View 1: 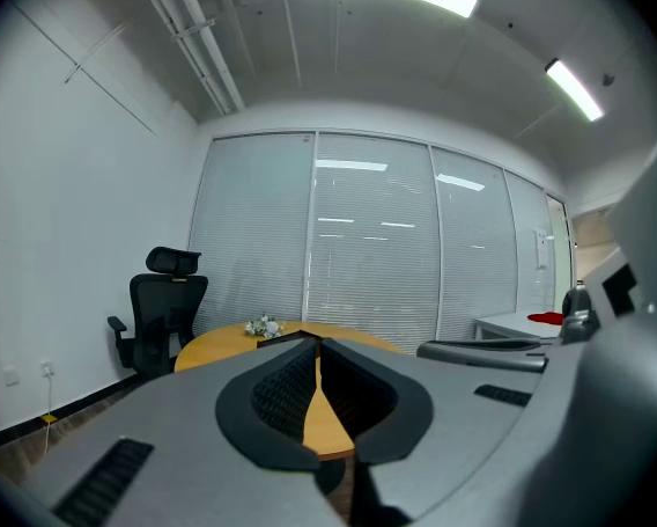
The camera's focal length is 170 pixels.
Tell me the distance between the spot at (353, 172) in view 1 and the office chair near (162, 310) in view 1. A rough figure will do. Roughly 1.6 meters in a straight line.
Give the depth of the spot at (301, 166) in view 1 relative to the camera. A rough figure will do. The spot at (301, 166) in view 1 sits about 1.3 meters away.
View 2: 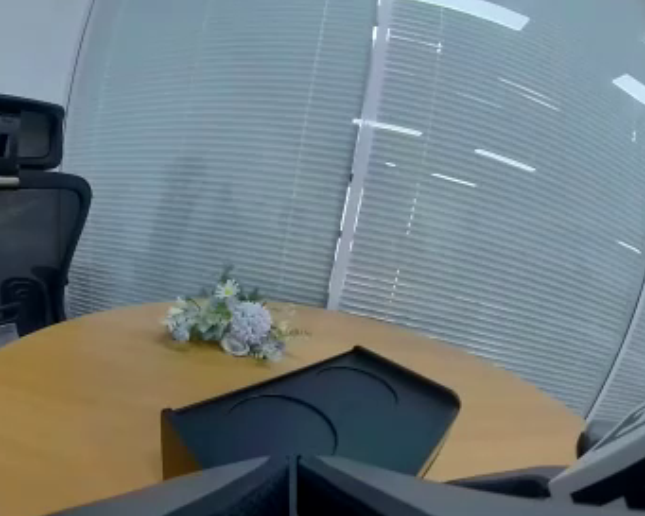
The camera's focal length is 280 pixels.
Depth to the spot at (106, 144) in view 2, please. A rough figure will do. Close to 0.8 meters.
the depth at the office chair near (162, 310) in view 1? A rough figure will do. Approximately 0.7 meters.
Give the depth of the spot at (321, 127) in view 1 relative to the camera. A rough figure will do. About 1.3 meters.
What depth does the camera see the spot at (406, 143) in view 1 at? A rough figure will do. It's 1.3 meters away.
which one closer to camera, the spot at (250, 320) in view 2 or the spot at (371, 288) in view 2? It looks like the spot at (250, 320) in view 2 is nearer.
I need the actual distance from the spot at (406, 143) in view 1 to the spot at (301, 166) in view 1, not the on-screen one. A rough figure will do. Straight line: 1.0 meters.
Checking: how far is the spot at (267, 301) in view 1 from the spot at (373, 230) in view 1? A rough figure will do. They're about 0.9 meters apart.
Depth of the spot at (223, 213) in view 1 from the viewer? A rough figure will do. I'd say 1.2 meters.
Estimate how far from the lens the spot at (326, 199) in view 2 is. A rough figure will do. Maybe 0.8 meters.
